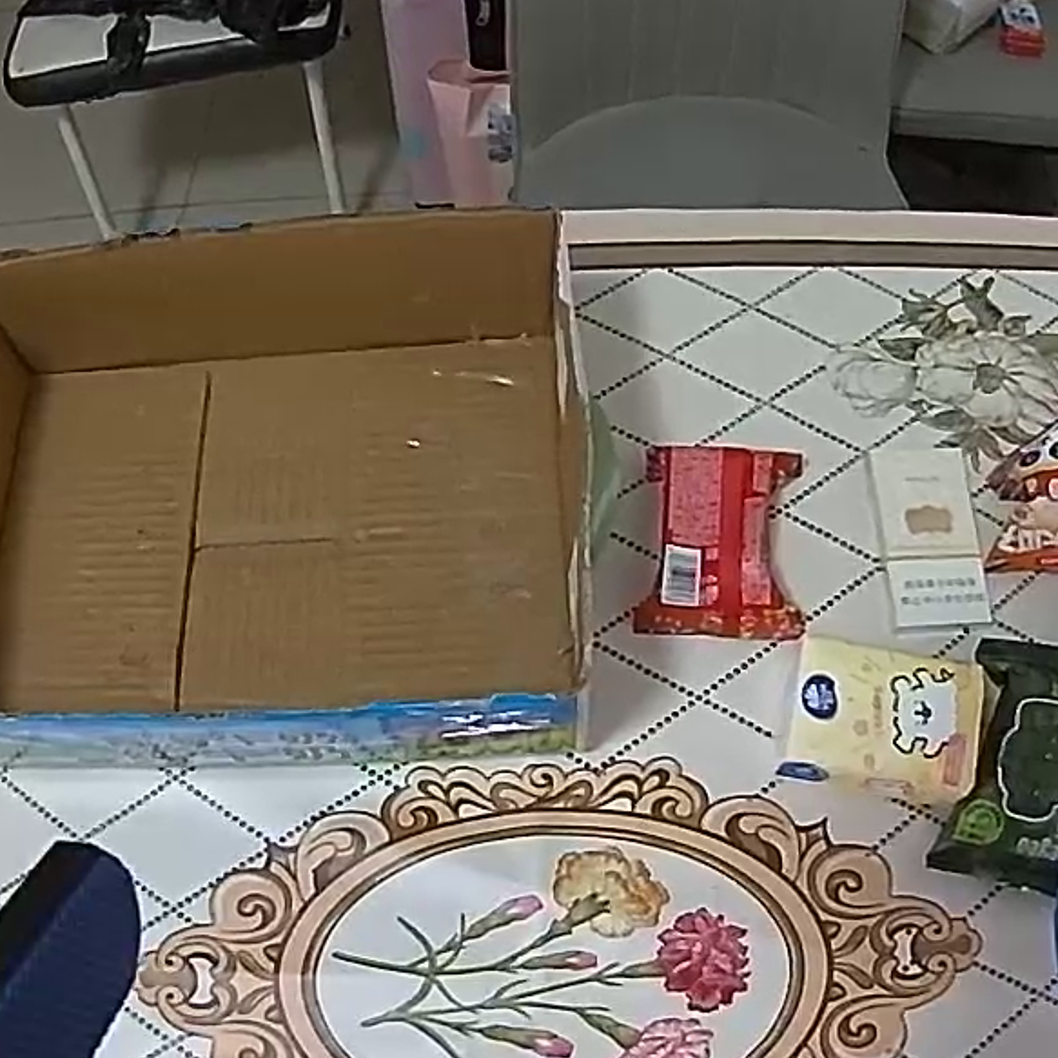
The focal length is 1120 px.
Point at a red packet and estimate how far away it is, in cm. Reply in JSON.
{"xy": [719, 538], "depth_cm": 57.5}
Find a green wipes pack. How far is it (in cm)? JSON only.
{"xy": [1033, 768], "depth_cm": 51.1}
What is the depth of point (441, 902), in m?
0.519
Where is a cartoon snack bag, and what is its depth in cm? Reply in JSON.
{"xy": [1053, 498], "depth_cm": 57.2}
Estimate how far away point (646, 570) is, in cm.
59.5
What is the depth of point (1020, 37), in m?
1.198
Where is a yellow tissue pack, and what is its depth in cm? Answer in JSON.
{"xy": [886, 719], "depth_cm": 51.5}
